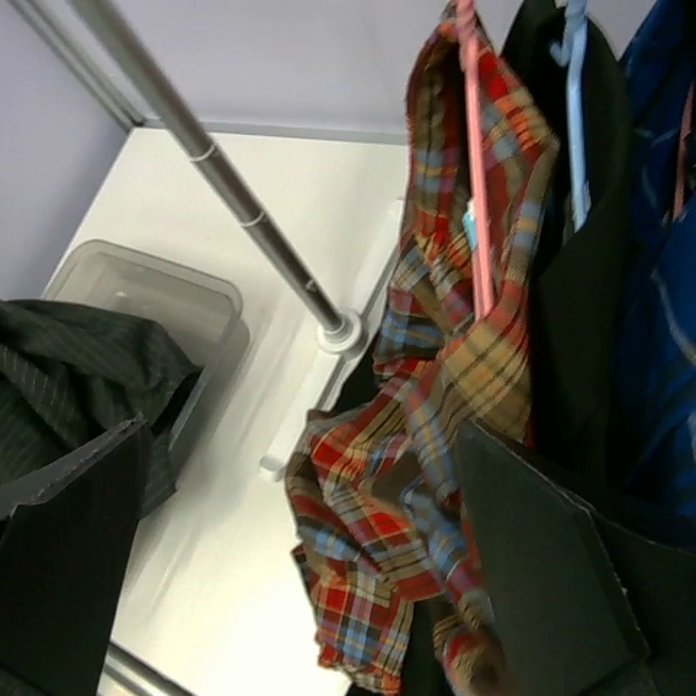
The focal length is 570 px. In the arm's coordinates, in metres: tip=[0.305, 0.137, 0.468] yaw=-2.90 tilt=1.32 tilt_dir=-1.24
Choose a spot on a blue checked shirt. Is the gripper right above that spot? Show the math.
Blue checked shirt: at (693, 300)
Spot straight below the gripper: (426, 524)
Gap right in the picture: about 0.111 m
Gap up in the picture: about 0.041 m
Picture right, in the arm's axes = (cos(yaw), sin(yaw)) = (cos(-2.90), sin(-2.90)) = (-0.971, -0.239)
Picture up, in the arm's axes = (-sin(yaw), cos(yaw)) = (0.239, -0.971)
Move = gap right * picture right + gap up * picture up = 0.111 * (-0.971, -0.239) + 0.041 * (0.239, -0.971) = (-0.098, -0.066) m
Goal = tip + move = (0.305, 0.137) + (-0.098, -0.066) = (0.207, 0.071) m
Length of the move = sqrt((-0.098)^2 + (-0.066)^2) = 0.118 m
Lined up (within 0.02 m)? 0.118 >= 0.02, so no
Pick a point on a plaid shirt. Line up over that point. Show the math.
Plaid shirt: at (370, 479)
Spot straight below the gripper: (426, 524)
Gap right in the picture: about -0.044 m
Gap up in the picture: about 0.041 m
Picture right, in the arm's axes = (cos(yaw), sin(yaw)) = (cos(-2.90), sin(-2.90)) = (-0.971, -0.239)
Picture up, in the arm's axes = (-sin(yaw), cos(yaw)) = (0.239, -0.971)
Move = gap right * picture right + gap up * picture up = -0.044 * (-0.971, -0.239) + 0.041 * (0.239, -0.971) = (0.053, -0.029) m
Goal = tip + move = (0.305, 0.137) + (0.053, -0.029) = (0.358, 0.108) m
Length of the move = sqrt(0.053^2 + (-0.029)^2) = 0.060 m
Lined up before moving (within 0.02 m)? 0.060 >= 0.02, so no
